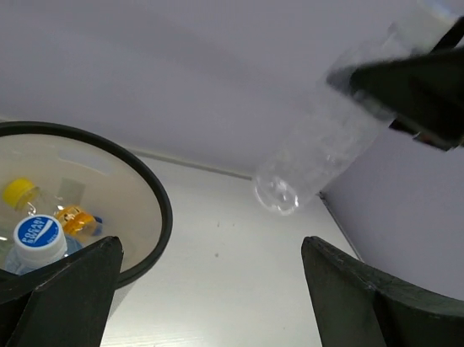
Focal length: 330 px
Would the hand remain short of the blue label at column 38, row 232 following a 2 centimetres forward move along its axis?
Answer:
yes
gripper has to go right for the blue label at column 38, row 232?
Answer:
no
